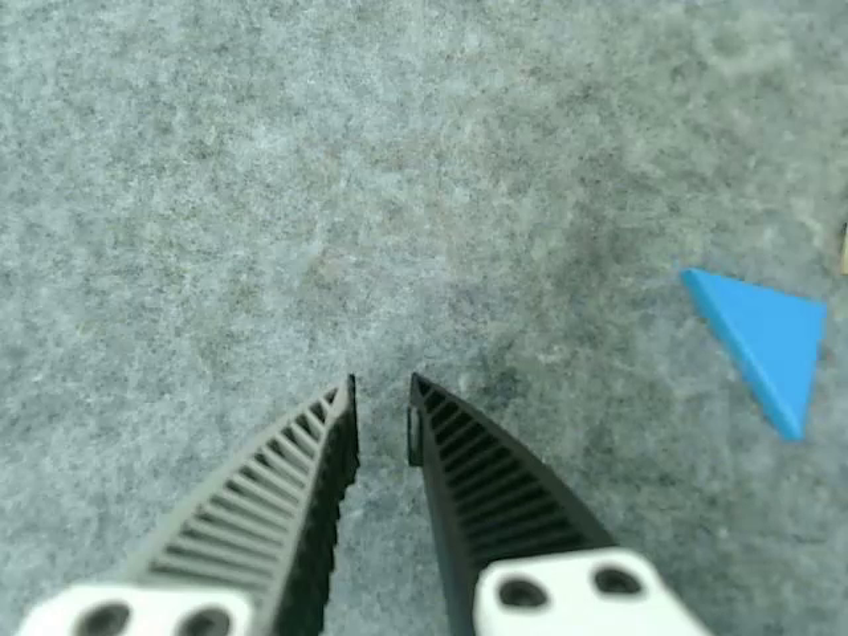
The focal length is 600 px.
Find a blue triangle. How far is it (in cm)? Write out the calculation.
Location: (762, 333)
Opposite edges: (733, 360), (823, 303)
Apparent size = √((823 - 733)² + (360 - 303)²) = 107 px
Real size ≈ 2.7 cm
Depth = focal length · real size / apparent size = 600 · 2.7 / 107 = 15.1 cm
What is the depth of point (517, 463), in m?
0.099
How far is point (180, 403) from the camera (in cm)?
14.4
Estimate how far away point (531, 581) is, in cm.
7.3
